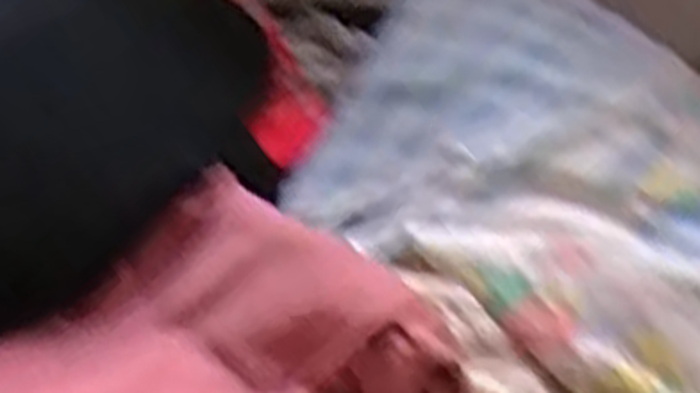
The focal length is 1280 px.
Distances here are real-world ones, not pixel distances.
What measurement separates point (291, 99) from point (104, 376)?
0.32 m

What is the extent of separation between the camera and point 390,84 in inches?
37.19

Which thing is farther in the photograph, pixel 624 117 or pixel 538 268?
pixel 624 117

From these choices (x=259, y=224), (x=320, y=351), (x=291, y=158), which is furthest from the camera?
(x=291, y=158)

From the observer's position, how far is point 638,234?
2.654 feet

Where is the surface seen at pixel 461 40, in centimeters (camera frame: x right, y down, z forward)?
(8.2, -11.5, 95.3)

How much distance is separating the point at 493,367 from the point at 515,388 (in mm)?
18

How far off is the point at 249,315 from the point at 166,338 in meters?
0.05

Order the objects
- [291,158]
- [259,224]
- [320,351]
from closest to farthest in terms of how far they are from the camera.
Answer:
[320,351]
[259,224]
[291,158]

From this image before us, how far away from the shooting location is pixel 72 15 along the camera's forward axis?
3.020 feet

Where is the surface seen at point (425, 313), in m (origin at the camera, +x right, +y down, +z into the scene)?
(0.042, 0.065, 0.719)

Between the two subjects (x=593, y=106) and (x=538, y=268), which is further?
(x=593, y=106)

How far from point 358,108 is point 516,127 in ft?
0.42

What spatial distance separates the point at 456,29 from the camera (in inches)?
37.85

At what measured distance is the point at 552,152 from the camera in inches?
32.98

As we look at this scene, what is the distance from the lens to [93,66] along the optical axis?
2.954 feet

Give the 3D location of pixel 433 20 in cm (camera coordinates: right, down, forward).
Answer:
(6.2, -13.1, 96.7)

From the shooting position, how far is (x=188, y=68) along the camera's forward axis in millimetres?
956

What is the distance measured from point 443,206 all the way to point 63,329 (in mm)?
254

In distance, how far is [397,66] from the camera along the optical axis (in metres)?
0.95

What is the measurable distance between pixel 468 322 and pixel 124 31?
354 millimetres

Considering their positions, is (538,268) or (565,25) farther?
(565,25)

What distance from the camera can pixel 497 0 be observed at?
0.96 metres
